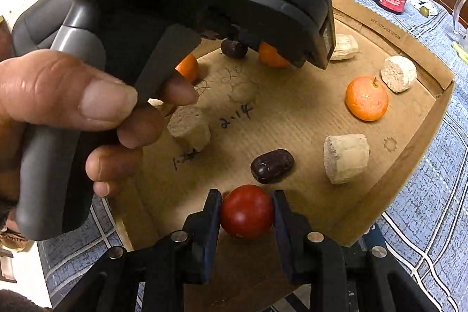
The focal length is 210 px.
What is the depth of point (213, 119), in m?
0.162
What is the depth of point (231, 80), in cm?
18.1
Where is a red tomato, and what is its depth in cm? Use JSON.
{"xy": [246, 210], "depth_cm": 9.9}
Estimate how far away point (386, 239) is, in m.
0.110
